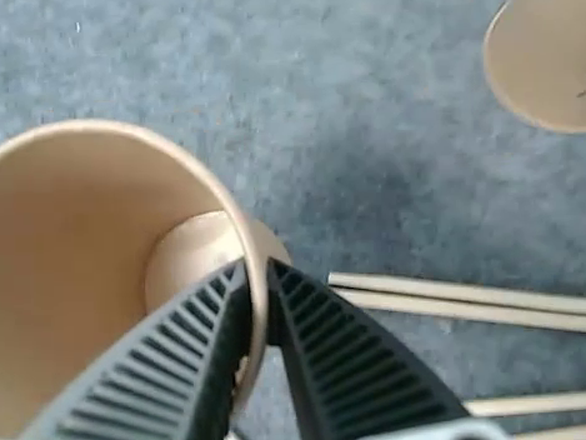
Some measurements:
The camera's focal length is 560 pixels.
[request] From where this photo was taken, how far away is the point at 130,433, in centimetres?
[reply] 8.3 centimetres
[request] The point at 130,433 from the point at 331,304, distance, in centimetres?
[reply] 4.3 centimetres
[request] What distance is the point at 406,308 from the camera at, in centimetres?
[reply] 23.4 centimetres
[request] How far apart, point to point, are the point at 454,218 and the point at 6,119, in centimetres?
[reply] 21.9 centimetres
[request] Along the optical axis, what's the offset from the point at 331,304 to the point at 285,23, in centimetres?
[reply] 15.6 centimetres
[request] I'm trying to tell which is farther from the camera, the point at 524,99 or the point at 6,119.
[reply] the point at 6,119
